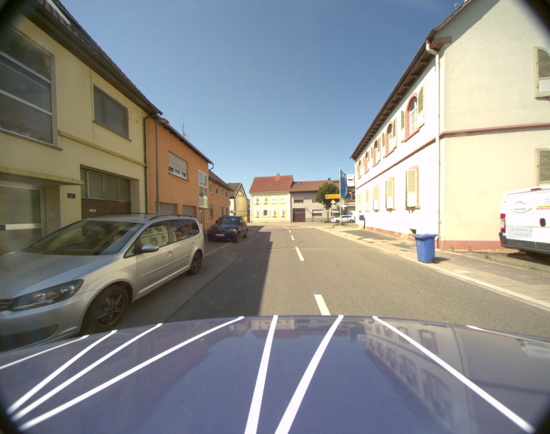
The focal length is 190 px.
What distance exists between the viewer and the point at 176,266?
4.35m

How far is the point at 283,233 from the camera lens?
19.5m

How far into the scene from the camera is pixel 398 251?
851 cm

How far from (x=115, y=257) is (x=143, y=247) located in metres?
2.27

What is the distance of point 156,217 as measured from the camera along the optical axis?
10.5 m

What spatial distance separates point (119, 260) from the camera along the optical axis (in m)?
2.97

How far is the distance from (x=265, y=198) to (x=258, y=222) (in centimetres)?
601

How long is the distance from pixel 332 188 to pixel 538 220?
3299 cm

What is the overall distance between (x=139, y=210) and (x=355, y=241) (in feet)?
38.5

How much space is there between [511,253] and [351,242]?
6.75 m

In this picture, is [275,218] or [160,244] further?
[275,218]

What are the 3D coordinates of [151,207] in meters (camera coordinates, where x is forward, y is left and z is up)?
(9.72, 6.28, 0.57)

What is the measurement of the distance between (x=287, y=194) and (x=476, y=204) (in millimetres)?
37894

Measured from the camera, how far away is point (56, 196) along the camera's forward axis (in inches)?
219

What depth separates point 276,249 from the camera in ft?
32.4

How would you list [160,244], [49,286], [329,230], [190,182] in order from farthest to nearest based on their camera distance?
[329,230] → [190,182] → [160,244] → [49,286]

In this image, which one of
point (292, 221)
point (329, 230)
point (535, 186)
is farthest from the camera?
point (292, 221)

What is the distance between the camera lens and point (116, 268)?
114 inches

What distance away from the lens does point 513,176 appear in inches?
277

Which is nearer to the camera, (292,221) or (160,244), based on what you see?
(160,244)

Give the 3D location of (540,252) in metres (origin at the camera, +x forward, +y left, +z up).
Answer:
(5.28, -7.25, -0.91)

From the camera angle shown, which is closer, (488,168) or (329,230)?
(488,168)

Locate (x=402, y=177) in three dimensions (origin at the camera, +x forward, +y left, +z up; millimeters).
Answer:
(10974, -7175, 2365)
